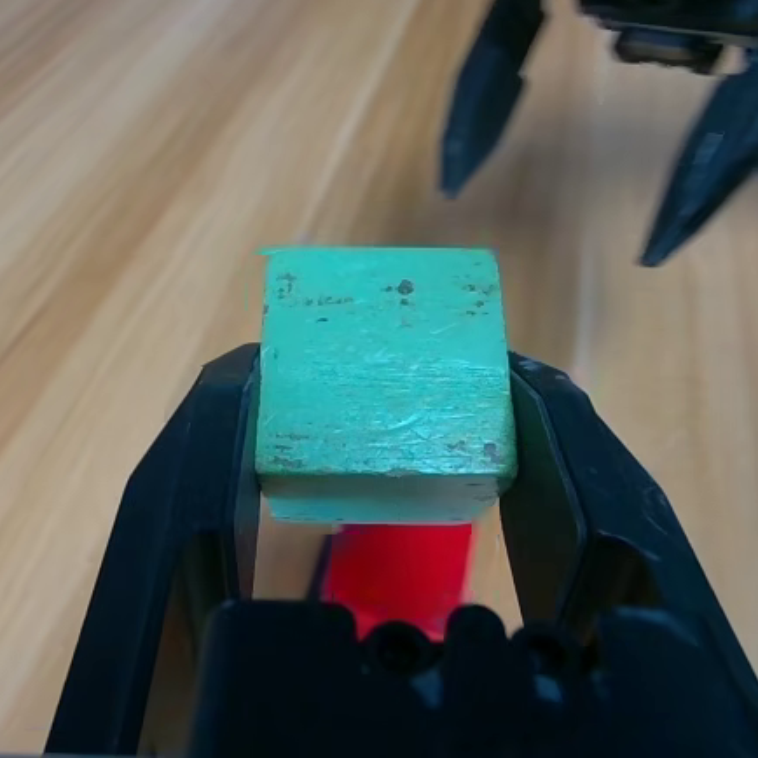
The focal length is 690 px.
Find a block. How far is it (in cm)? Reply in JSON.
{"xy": [385, 392], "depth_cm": 10.6}
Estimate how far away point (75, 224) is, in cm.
38.2
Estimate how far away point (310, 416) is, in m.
0.105
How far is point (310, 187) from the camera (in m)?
0.391
